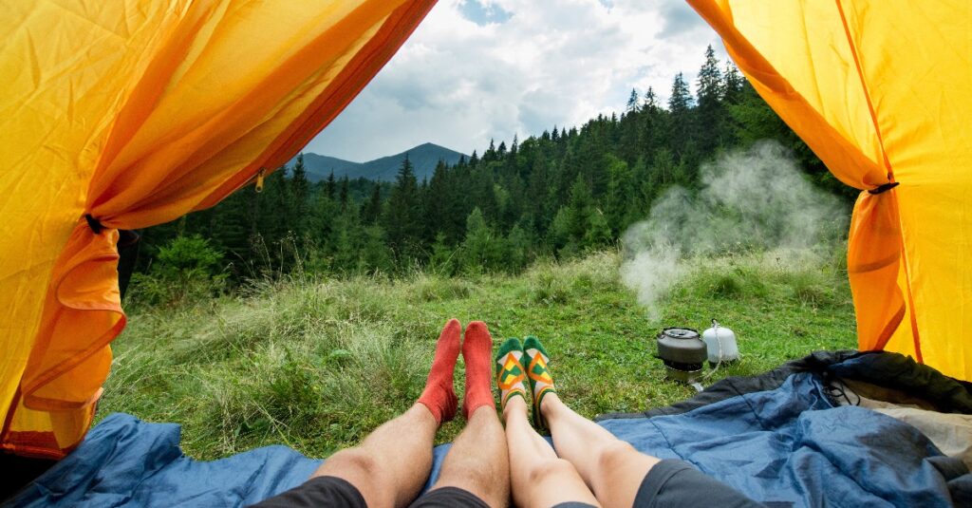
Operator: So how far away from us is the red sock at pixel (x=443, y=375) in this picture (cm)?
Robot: approximately 108.1 centimetres
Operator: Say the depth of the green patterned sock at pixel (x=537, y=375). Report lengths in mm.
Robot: approximately 1138 millimetres
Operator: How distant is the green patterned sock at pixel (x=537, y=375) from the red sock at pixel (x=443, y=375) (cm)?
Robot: approximately 22.0 centimetres
